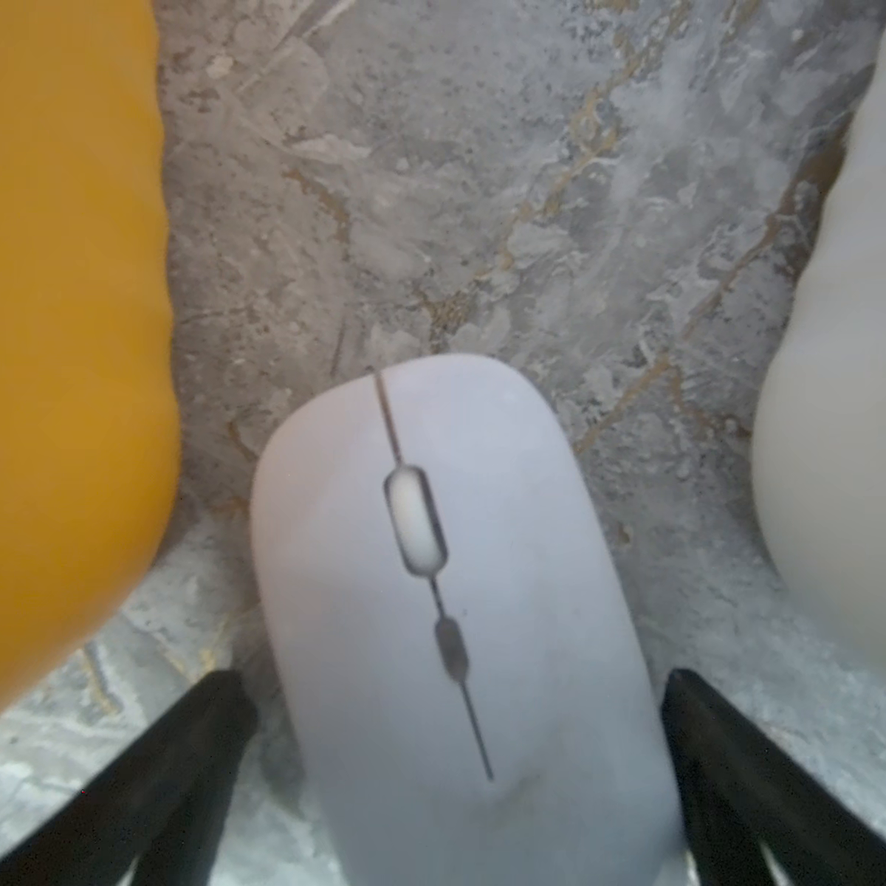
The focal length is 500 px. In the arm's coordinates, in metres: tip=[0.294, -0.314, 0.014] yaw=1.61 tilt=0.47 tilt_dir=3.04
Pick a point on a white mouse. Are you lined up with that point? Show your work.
White mouse: at (548, 770)
Spot straight below the gripper: (454, 702)
Gap right in the image ≈ 0.013 m
Gap up in the image ≈ 0.001 m
Image right, in the arm's axes = (cos(yaw), sin(yaw)) = (cos(1.61), sin(1.61)) = (-0.039, 0.999)
Image up, in the arm's axes = (-sin(yaw), cos(yaw)) = (-0.999, -0.039)
Move = gap right · image right + gap up · image up = 0.013 · (-0.039, 0.999) + 0.001 · (-0.999, -0.039) = (-0.002, 0.013) m
Target = tip + move = (0.294, -0.314) + (-0.002, 0.013) = (0.292, -0.301) m
Distance to move = √((-0.002)² + 0.013²) = 0.013 m
Lined up (within 0.02 m)? 0.013 < 0.02, so yes
